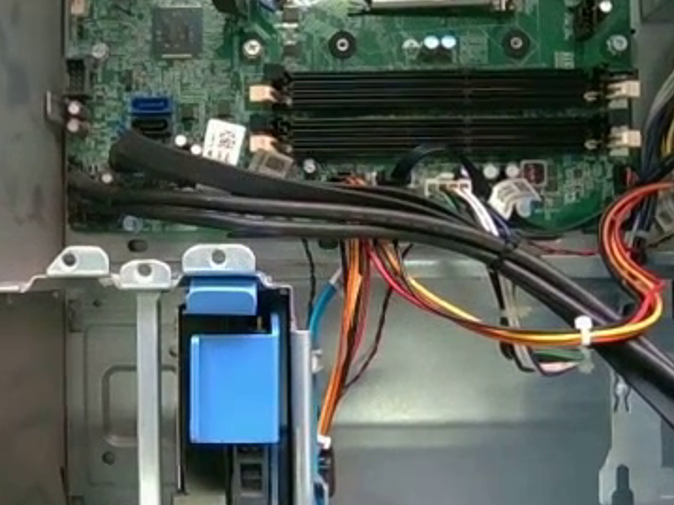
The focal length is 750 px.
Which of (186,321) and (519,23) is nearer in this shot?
(186,321)

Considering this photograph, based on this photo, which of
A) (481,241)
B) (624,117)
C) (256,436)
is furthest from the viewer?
(624,117)

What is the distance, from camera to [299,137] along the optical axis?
0.313m

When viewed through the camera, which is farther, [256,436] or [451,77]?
[451,77]

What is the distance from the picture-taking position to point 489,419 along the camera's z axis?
343 millimetres

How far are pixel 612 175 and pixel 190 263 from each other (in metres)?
0.219

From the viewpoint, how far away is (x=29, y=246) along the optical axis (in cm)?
26.4

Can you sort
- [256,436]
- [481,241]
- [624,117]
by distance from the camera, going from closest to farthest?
[256,436] < [481,241] < [624,117]

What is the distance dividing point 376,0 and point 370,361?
158 millimetres

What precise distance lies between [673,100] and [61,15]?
0.262 m

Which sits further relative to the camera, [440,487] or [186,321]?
[440,487]

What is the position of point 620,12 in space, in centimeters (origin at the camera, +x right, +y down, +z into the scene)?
(12.2, -10.4, 33.5)

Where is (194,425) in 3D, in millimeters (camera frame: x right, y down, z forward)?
(-34, 41, 174)

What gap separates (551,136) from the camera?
0.325m

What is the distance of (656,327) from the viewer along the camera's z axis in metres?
0.317

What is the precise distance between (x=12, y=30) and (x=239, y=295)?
146mm

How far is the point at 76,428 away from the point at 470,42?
0.243 meters

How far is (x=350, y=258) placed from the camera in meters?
0.266

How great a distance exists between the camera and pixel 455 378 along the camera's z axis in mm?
342

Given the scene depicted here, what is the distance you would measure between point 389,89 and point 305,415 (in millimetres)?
173

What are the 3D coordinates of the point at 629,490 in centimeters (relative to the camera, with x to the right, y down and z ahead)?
(11.0, 9.0, 28.9)

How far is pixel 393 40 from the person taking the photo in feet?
1.071

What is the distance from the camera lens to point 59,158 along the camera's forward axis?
0.305m
